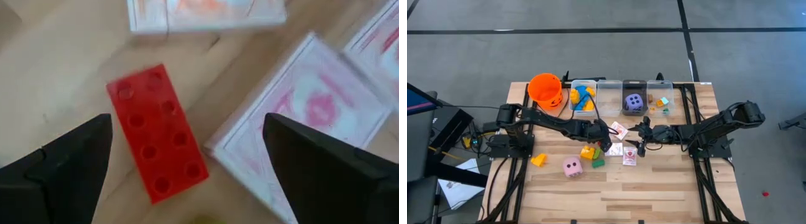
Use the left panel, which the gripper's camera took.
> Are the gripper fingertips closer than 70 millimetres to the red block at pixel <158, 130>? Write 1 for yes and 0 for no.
1
